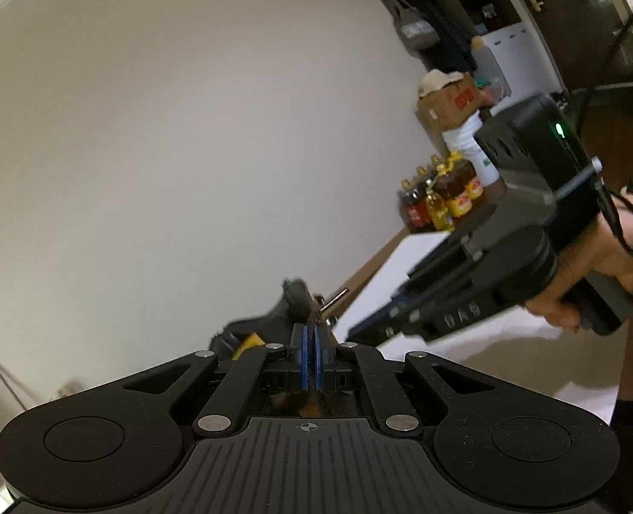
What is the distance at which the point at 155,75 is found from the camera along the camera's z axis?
47.39 inches

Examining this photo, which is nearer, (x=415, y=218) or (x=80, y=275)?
(x=80, y=275)

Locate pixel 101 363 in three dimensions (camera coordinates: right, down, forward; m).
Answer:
(-1.050, 0.530, 1.255)

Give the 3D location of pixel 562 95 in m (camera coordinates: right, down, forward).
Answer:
(2.290, -1.470, 2.012)

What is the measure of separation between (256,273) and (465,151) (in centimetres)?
144.6

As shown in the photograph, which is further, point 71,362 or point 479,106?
point 479,106

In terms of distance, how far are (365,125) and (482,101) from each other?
0.851 m

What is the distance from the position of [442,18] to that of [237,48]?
1.421 meters

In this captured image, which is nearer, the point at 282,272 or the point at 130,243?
the point at 130,243

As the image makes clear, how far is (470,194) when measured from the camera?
1697mm

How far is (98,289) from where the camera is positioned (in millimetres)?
1238

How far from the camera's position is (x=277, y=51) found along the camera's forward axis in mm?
1430

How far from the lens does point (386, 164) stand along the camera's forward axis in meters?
1.787

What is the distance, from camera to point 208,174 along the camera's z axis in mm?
1399

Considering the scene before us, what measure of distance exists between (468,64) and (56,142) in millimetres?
2519

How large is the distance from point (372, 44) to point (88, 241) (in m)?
1.927

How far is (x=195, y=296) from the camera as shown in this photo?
4.734 ft

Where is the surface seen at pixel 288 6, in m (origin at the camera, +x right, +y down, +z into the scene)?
(-0.146, -1.420, 1.406)

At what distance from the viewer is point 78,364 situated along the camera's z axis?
1.197 metres

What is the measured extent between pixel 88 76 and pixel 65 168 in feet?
1.512

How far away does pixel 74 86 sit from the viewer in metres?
1.027
